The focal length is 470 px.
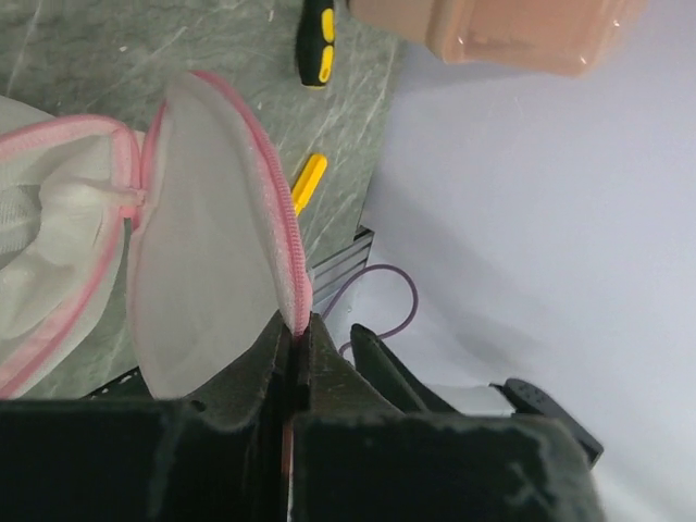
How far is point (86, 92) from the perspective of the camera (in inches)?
9.78

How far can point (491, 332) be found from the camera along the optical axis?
688 millimetres

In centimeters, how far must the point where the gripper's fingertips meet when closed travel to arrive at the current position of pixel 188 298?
7.1

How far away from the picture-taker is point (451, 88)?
1.988 feet

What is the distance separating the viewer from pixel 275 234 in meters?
0.129

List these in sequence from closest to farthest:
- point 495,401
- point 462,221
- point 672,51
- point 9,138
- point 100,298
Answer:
1. point 9,138
2. point 100,298
3. point 672,51
4. point 495,401
5. point 462,221

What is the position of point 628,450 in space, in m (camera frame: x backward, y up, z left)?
(-0.645, -0.255, -0.374)

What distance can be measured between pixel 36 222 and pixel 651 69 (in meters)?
0.572

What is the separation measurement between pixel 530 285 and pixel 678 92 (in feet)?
0.872

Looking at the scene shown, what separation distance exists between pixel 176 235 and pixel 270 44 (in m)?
0.221

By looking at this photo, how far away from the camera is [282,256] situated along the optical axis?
0.416 feet

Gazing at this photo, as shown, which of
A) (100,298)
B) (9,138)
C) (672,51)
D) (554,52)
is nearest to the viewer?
(9,138)

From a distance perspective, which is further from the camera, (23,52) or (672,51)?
(672,51)

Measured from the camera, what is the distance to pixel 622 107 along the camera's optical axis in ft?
1.717

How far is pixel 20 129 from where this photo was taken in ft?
0.631

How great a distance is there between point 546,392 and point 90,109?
653 mm

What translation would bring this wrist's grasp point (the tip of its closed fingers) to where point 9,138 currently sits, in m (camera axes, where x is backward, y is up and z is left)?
(-0.042, 0.071, 0.130)

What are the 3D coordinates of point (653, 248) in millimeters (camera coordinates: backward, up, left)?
(-553, 14, -347)

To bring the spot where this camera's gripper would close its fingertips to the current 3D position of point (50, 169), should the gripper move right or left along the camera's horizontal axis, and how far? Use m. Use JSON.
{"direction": "left", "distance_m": 0.127}

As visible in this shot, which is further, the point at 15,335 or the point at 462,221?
the point at 462,221

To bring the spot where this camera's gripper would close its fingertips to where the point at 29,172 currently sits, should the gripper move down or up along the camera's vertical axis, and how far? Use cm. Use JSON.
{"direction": "up", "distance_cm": 6.0}

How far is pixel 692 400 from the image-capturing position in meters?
0.585

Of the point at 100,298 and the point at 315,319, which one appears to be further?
the point at 100,298

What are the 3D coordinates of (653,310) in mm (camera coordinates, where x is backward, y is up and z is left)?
(-574, -59, -361)

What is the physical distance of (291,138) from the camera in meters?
0.437

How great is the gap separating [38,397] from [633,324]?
0.628 m

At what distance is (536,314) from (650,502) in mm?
299
